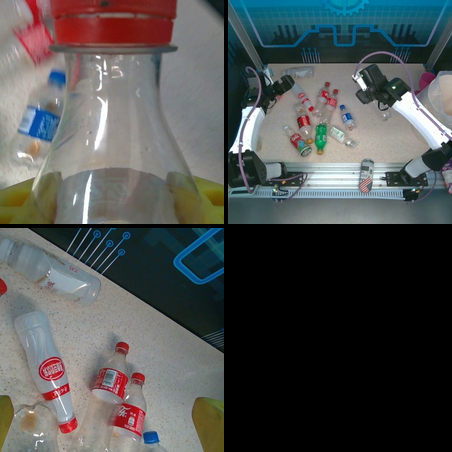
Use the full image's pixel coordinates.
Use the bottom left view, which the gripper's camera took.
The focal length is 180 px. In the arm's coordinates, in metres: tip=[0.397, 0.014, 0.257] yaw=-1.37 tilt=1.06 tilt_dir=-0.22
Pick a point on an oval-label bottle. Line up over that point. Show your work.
Oval-label bottle: at (50, 368)
Where the gripper would land: (9, 418)
Offset right in the picture ≈ 0.035 m
Offset up in the picture ≈ 0.071 m
Picture right, in the arm's axes = (cos(yaw), sin(yaw)) = (cos(-1.37), sin(-1.37)) = (0.199, -0.980)
Picture up, in the arm's axes = (-sin(yaw), cos(yaw)) = (0.980, 0.199)
Move = offset right × picture right + offset up × picture up = 0.035 × (0.199, -0.980) + 0.071 × (0.980, 0.199) = (0.077, -0.020) m
Target = tip + move = (0.397, 0.014) + (0.077, -0.020) = (0.474, -0.006) m
Length of the move = √(0.077² + (-0.020)²) = 0.080 m
Lined up to begin with (within 0.02 m)? 0.080 ≥ 0.02, so no
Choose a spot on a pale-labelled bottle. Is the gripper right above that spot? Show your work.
Pale-labelled bottle: at (50, 272)
Where the gripper would land: (9, 418)
Offset right in the picture ≈ 0.008 m
Offset up in the picture ≈ 0.249 m
Picture right, in the arm's axes = (cos(yaw), sin(yaw)) = (cos(-1.37), sin(-1.37)) = (0.199, -0.980)
Picture up, in the arm's axes = (-sin(yaw), cos(yaw)) = (0.980, 0.199)
Move = offset right × picture right + offset up × picture up = 0.008 × (0.199, -0.980) + 0.249 × (0.980, 0.199) = (0.246, 0.042) m
Target = tip + move = (0.397, 0.014) + (0.246, 0.042) = (0.643, 0.056) m
Length of the move = √(0.246² + 0.042²) = 0.250 m
Lined up (within 0.02 m)? 0.250 ≥ 0.02, so no
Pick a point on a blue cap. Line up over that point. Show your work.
Blue cap: at (151, 436)
Where the gripper would land: (9, 418)
Offset right in the picture ≈ 0.267 m
Offset up in the picture ≈ -0.027 m
Picture right, in the arm's axes = (cos(yaw), sin(yaw)) = (cos(-1.37), sin(-1.37)) = (0.199, -0.980)
Picture up, in the arm's axes = (-sin(yaw), cos(yaw)) = (0.980, 0.199)
Move = offset right × picture right + offset up × picture up = 0.267 × (0.199, -0.980) + (-0.027) × (0.980, 0.199) = (0.027, -0.267) m
Target = tip + move = (0.397, 0.014) + (0.027, -0.267) = (0.424, -0.253) m
Length of the move = √(0.027² + (-0.267)²) = 0.268 m
Lined up to begin with (within 0.02 m)? 0.268 ≥ 0.02, so no
